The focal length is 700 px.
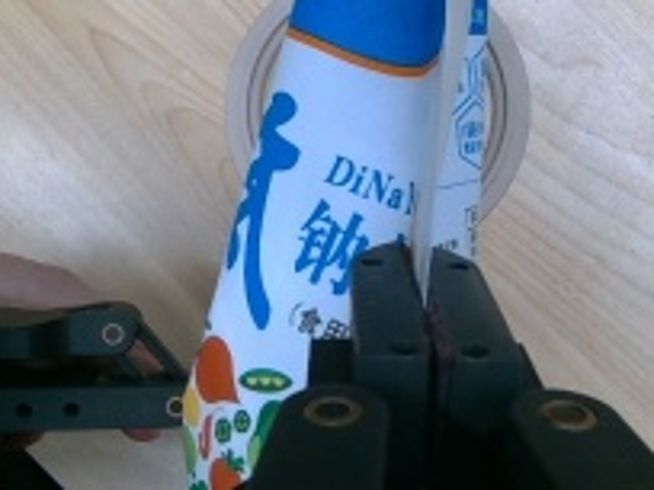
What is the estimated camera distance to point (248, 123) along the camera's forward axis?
185mm

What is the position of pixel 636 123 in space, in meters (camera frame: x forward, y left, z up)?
(0.266, -0.119, 0.047)

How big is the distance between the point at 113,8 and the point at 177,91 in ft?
0.141

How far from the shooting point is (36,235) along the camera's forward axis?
0.284 m

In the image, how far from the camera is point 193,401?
153mm

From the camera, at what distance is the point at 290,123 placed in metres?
0.125

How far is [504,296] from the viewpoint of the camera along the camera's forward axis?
0.876 feet

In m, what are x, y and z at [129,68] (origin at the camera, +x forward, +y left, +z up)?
(0.284, 0.078, 0.070)

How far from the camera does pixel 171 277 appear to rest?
0.914 ft

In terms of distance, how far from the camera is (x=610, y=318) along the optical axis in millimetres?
263

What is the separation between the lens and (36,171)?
28.6 centimetres

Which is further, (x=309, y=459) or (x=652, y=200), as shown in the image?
(x=652, y=200)

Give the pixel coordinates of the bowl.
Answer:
(498, 88)

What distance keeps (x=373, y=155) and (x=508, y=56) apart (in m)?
0.076

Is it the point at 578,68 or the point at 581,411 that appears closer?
the point at 581,411

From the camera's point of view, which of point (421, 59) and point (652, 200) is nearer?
point (421, 59)

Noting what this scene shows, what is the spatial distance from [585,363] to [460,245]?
0.157 m

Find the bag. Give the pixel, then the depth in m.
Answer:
[347,200], 0.128 m

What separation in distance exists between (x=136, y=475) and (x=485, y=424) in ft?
0.753
